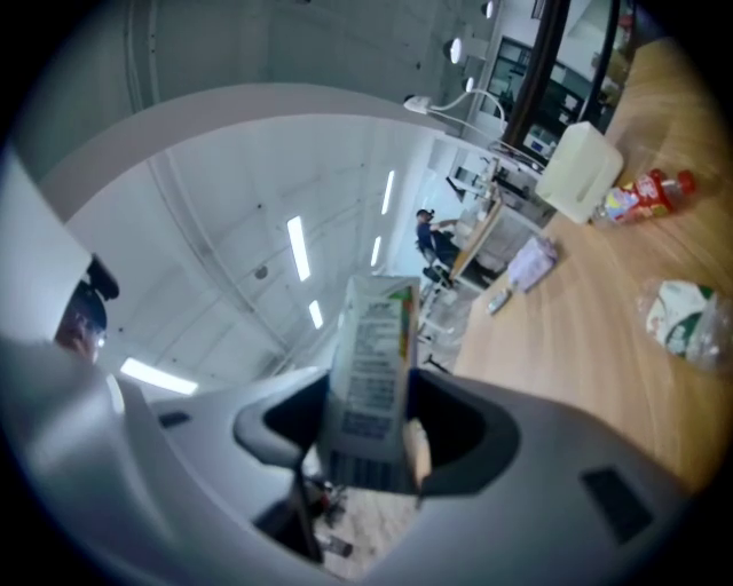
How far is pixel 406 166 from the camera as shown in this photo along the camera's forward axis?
440.1 centimetres

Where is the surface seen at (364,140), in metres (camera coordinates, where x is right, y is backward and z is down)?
(-0.153, -3.455, -3.575)

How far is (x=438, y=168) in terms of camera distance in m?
4.169

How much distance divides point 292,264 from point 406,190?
3981mm

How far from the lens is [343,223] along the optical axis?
4711mm

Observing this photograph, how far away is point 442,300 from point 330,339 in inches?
142.15

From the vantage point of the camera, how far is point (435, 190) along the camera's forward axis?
4.479 m

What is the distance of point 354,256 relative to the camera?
20.702 ft

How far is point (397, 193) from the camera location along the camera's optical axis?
5.089 m

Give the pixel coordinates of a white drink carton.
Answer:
[369, 356]

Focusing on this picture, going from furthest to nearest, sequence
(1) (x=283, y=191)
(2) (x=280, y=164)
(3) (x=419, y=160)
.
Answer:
(3) (x=419, y=160) → (1) (x=283, y=191) → (2) (x=280, y=164)

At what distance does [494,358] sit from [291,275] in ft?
13.571

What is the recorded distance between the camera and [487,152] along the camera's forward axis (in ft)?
10.466

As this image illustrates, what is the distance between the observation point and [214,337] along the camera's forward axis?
2.387 m

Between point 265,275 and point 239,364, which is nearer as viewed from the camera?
point 265,275

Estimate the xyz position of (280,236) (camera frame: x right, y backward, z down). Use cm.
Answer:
(-174.2, -300.4, -96.3)

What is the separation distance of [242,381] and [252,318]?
6.420 ft

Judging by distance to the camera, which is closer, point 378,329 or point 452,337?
point 378,329
